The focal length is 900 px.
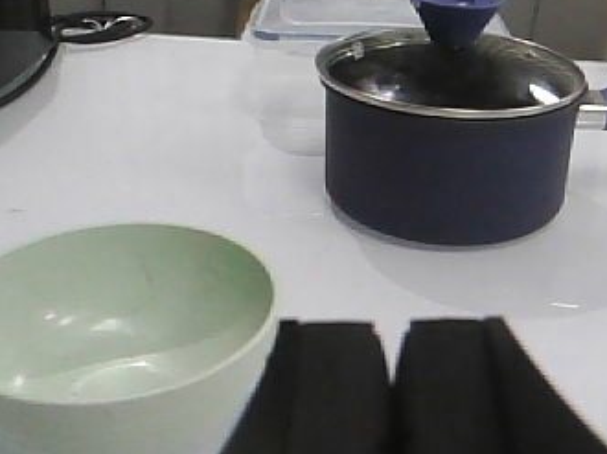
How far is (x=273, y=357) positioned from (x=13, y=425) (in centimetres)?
26.7

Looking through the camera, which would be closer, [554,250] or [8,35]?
[554,250]

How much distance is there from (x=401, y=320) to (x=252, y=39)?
30.7 centimetres

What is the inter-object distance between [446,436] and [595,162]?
0.612 m

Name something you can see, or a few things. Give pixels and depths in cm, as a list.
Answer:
- green bowl [107, 339]: 46.5 cm

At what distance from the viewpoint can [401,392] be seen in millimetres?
101

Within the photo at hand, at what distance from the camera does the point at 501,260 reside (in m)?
0.534

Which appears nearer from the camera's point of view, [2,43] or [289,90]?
[2,43]

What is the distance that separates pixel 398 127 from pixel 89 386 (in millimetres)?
215

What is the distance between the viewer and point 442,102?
1.707 ft

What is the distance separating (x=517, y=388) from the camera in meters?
0.095

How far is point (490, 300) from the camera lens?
49.5 cm

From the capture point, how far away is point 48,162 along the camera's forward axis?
0.649 m

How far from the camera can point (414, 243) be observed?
0.551 meters

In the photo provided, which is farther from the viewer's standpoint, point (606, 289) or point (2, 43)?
point (2, 43)

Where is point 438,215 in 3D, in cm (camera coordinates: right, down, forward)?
(8.0, -0.6, 53.4)

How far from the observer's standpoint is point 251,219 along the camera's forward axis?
22.77 inches

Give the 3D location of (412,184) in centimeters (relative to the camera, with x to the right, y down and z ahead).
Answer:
(6.4, -2.5, 52.9)
